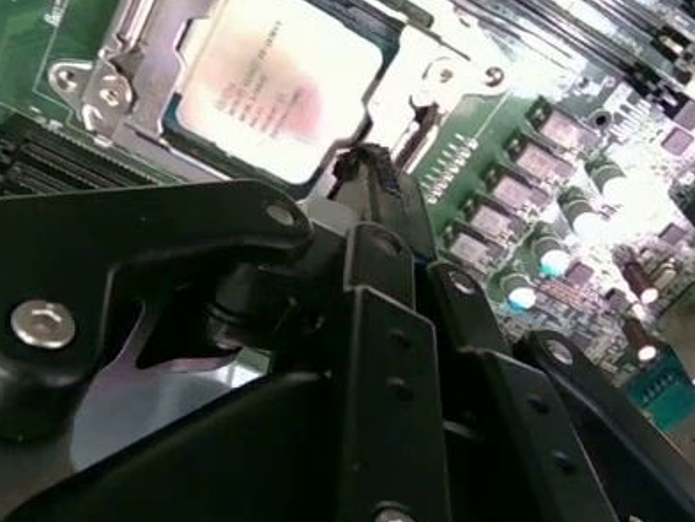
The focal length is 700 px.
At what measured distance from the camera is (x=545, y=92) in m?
0.182

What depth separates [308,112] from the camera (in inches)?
6.89

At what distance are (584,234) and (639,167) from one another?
0.94 inches

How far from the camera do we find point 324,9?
165mm

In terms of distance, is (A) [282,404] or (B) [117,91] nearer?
(A) [282,404]

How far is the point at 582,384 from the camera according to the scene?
0.118 m

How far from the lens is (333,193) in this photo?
0.548 feet

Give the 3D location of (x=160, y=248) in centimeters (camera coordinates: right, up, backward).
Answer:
(-2.5, 0.2, -9.3)

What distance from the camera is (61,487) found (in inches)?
2.53

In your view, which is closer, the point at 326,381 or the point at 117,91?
the point at 326,381

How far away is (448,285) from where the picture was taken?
126 mm

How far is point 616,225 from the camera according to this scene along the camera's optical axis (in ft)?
0.670

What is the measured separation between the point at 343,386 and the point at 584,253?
0.146 metres

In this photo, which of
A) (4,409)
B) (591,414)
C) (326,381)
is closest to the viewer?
(4,409)

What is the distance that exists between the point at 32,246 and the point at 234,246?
0.031m

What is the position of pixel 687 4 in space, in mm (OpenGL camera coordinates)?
(81, 61, -166)

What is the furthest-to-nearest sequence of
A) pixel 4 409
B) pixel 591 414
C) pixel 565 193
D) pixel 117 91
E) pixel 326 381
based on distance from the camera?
pixel 565 193
pixel 117 91
pixel 591 414
pixel 326 381
pixel 4 409

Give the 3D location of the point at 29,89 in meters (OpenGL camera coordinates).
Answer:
(-0.084, 0.045, -0.181)

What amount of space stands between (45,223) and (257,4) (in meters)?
0.096

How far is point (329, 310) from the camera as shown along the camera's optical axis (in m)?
0.106

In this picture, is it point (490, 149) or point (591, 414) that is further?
point (490, 149)

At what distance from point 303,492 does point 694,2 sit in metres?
0.153

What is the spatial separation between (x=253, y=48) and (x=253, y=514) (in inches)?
4.89
